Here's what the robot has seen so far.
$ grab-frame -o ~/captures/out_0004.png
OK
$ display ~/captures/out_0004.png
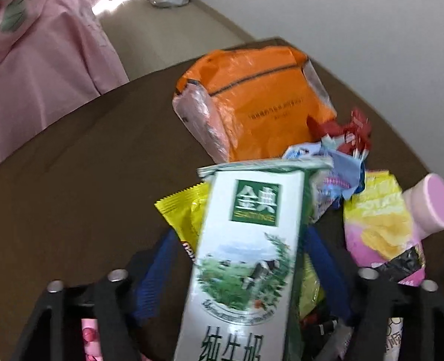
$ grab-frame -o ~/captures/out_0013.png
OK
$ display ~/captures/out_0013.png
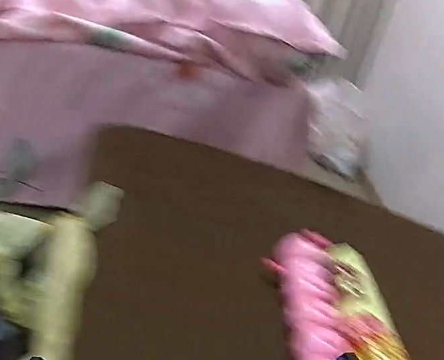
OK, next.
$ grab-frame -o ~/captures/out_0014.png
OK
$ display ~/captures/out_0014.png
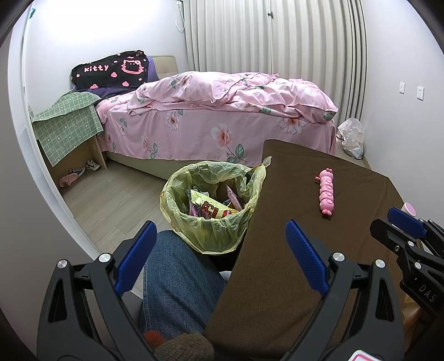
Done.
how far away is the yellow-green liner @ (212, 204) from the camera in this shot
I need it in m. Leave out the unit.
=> 0.387
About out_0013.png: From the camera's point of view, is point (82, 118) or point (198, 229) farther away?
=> point (82, 118)
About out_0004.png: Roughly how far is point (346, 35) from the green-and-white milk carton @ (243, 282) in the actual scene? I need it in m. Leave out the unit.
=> 0.807
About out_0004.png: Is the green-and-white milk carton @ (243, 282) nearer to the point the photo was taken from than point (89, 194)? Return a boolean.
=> true
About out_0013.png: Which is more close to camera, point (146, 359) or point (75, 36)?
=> point (146, 359)
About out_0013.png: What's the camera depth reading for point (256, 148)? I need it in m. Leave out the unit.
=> 0.559
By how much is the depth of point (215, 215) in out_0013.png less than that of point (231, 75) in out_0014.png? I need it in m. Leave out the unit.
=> 0.476
